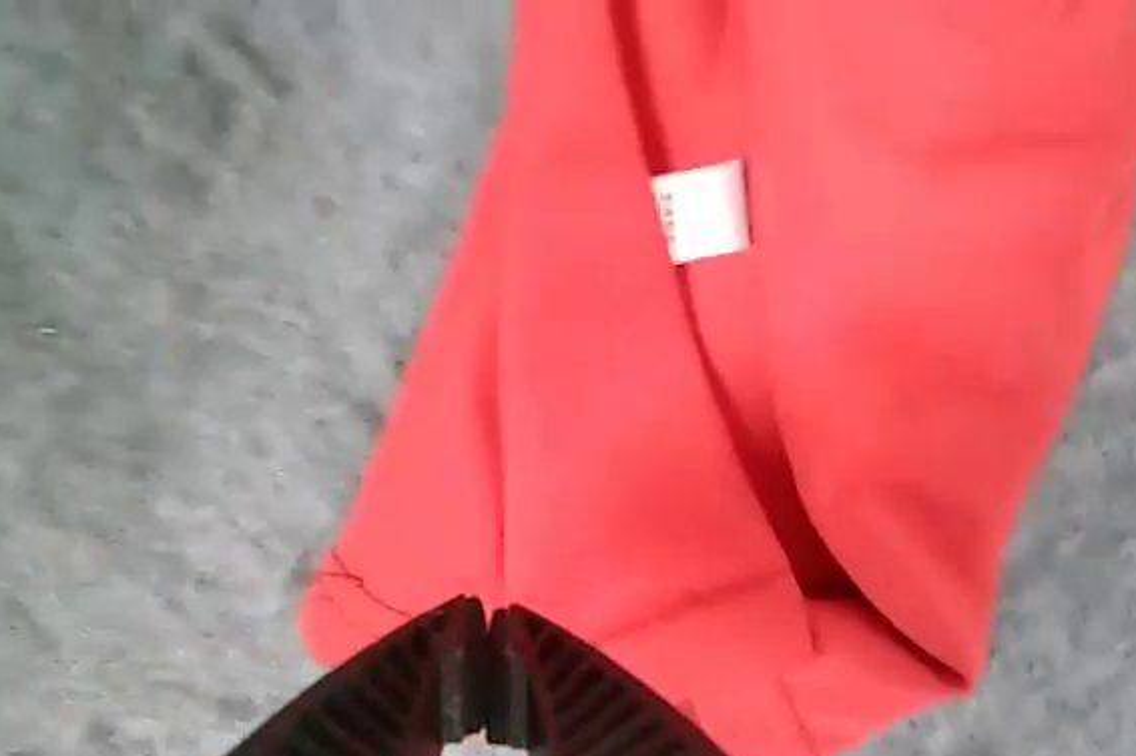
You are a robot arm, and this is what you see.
narrower than 36 mm, the white label? Yes or no?
Answer:
yes
I want to know how far the red shirt is from the camera. [millimetres]
Answer:
183 mm
